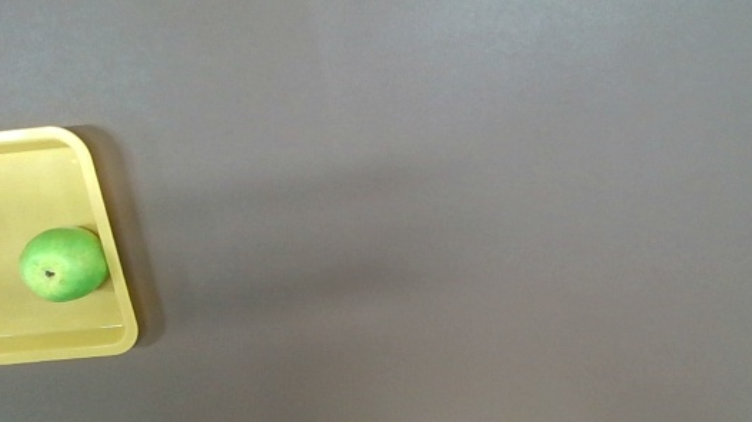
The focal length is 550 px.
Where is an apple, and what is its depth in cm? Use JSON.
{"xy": [63, 264], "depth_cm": 57.1}
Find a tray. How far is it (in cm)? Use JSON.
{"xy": [30, 183], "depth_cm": 60.4}
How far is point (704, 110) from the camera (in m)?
0.575
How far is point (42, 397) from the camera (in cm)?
69.9
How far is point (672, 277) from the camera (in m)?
0.633
